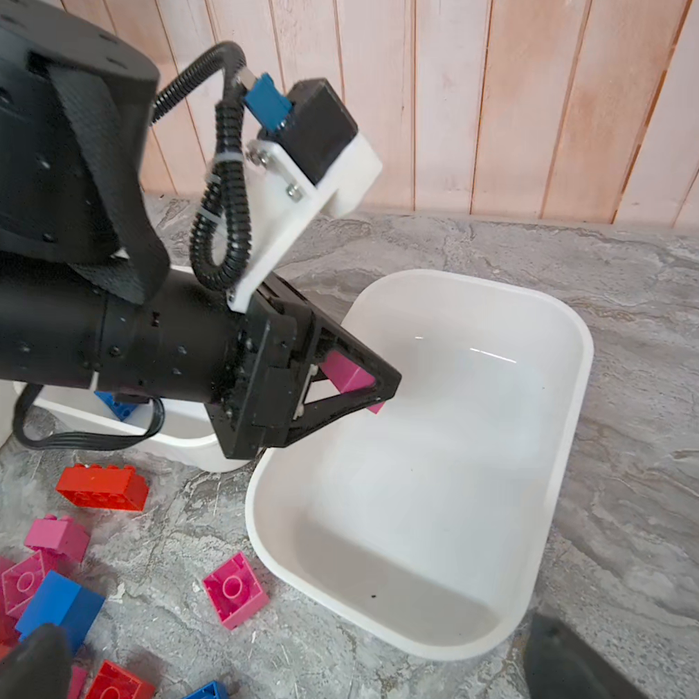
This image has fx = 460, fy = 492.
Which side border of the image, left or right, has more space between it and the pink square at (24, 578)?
Right
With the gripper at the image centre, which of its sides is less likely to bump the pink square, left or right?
Right
